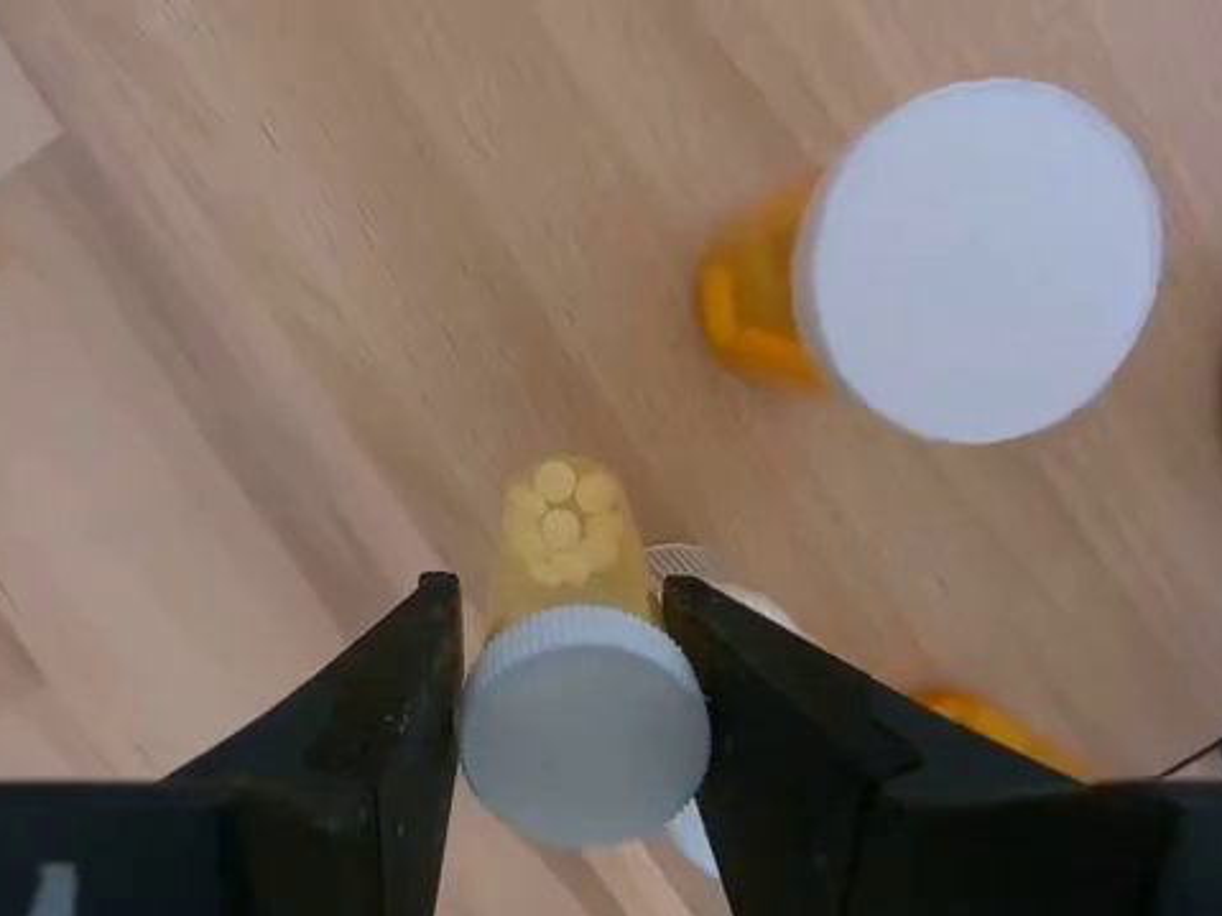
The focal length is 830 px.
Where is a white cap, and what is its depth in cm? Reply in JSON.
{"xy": [978, 253], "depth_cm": 9.8}
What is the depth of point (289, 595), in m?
0.325
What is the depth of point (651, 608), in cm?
10.1
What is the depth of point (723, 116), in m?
0.159
